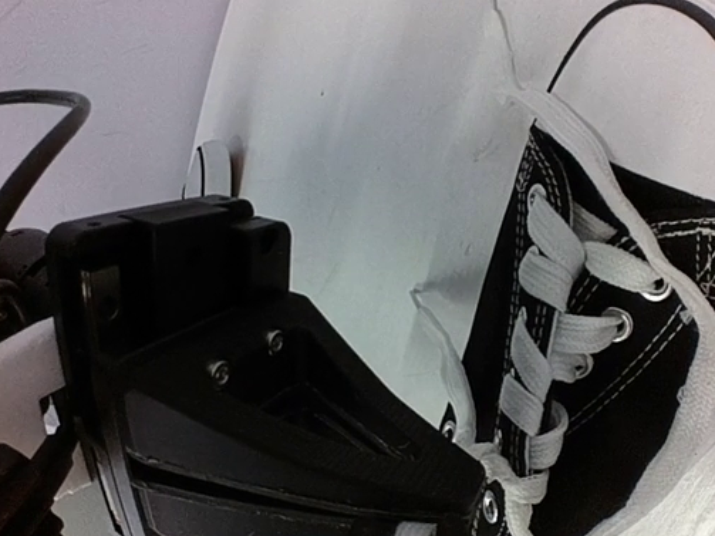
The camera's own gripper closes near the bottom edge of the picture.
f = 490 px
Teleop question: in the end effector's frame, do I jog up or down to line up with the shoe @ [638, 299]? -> Move the gripper up.
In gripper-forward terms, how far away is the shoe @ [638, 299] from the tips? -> 3.7 centimetres ahead.
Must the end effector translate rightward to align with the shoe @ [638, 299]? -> yes
